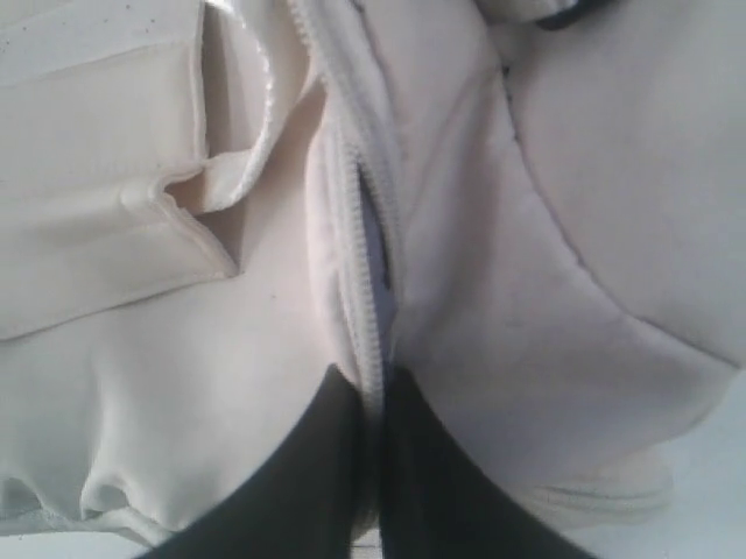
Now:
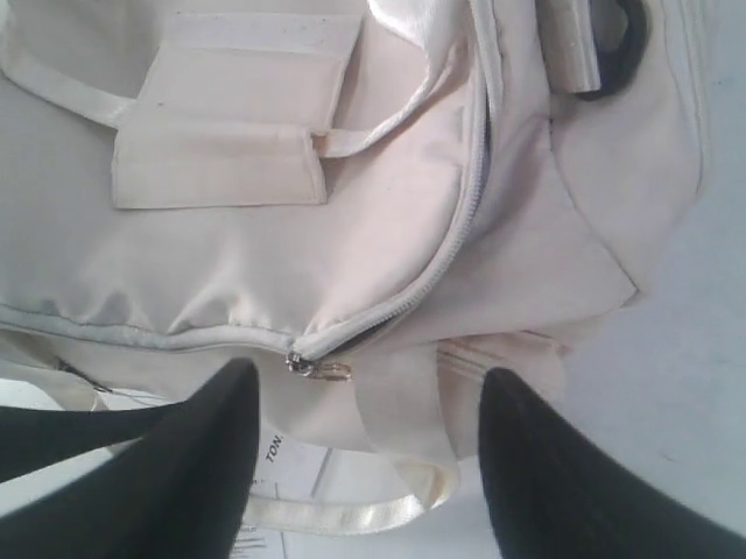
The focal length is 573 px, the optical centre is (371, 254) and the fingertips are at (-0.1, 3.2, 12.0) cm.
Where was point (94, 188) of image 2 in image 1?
out of view
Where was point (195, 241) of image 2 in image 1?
[77, 374]
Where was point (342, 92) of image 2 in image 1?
[207, 92]
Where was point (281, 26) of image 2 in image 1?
[100, 13]
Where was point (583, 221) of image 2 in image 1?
[598, 290]
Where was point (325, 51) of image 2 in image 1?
[165, 35]
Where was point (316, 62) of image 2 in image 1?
[158, 55]
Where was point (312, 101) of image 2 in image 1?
[170, 120]
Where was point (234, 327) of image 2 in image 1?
[135, 516]
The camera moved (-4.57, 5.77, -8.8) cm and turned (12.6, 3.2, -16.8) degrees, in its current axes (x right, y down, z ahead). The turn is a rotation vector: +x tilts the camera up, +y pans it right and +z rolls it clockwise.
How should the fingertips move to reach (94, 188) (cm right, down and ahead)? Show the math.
Match in image 1: out of view, so can't triangulate
Depth by eye ≈ 31.6 cm
Right of the camera ≈ -15.1 cm
Down from the camera ≈ -3.6 cm
From the fingertips = (right, down, depth) − fingertips = (-15.1, -3.6, 31.6) − (-0.1, 3.2, 12.0) = (-15.0, -6.8, 19.6) cm
Would the fingertips close on that exact spot? no
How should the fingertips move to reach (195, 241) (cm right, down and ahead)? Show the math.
Match in image 1: (77, 374)
Lens distortion: small
Without the rotation = (77, 374) rotated by (-12.6, -3.2, 16.8) degrees = (-27, 412)
Shift in x = -27 − 195 = -222 px
Pixels from centre = -27 − 371 = -398 px
Depth = (focal length × move right − pixels from centre × move ahead) ÷ shift = (573 × (-4.57) − (-398) × (-8.8)) ÷ (-222) = (-2618.61 − 3502.4) ÷ (-222) = -6121.01 ÷ (-222) = 27.6 cm
Right of the camera = (x − centre x) × depth ÷ focal length = (195 − 371) × 27.6 ÷ 573 = -8.5 cm
Down from the camera = (y − centre y) × depth ÷ focal length = (241 − 254) × 27.6 ÷ 573 = -0.6 cm
From the fingertips = (right, down, depth) − fingertips = (-8.5, -0.6, 27.6) − (-0.1, 3.2, 12.0) = (-8.4, -3.8, 15.6) cm
Would the fingertips close on that exact spot? no
